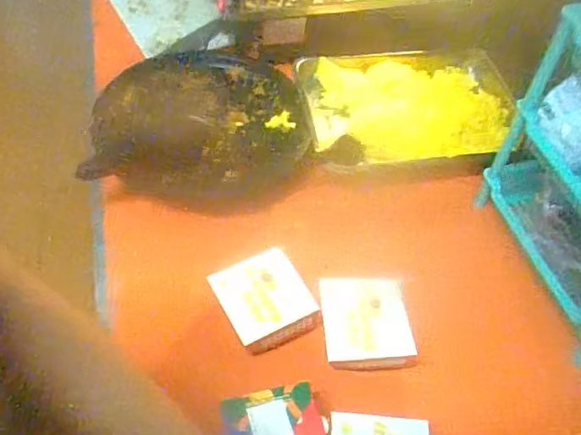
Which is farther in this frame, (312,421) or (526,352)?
(526,352)

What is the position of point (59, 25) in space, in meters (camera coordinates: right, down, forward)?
(-0.365, -0.304, 0.824)

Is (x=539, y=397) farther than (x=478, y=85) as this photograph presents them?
No

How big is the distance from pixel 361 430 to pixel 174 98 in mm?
614

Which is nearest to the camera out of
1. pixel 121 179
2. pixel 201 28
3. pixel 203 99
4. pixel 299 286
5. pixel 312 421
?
pixel 312 421

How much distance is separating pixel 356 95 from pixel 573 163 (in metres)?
0.399

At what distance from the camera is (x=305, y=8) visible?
0.944 m

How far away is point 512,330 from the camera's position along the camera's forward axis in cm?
74.6

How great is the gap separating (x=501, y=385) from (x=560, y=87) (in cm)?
39.9

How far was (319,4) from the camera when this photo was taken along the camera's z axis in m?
0.949

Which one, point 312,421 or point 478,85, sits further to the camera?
point 478,85

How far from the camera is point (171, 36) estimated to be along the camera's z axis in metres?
1.087

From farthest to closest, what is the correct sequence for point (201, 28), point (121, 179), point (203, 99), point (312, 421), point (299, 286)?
point (201, 28) > point (203, 99) > point (121, 179) > point (299, 286) > point (312, 421)

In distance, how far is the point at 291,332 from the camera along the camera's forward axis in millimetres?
653

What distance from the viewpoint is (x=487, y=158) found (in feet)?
2.698

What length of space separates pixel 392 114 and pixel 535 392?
19.31 inches

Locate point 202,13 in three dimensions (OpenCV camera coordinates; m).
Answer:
(-0.189, -0.438, 1.120)

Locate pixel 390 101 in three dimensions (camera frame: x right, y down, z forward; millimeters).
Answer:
(177, -206, 928)

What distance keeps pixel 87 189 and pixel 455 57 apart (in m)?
0.703

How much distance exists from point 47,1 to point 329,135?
0.485m

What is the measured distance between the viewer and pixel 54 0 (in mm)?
802

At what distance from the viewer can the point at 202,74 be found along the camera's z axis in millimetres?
937

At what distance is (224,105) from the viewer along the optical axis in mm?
902
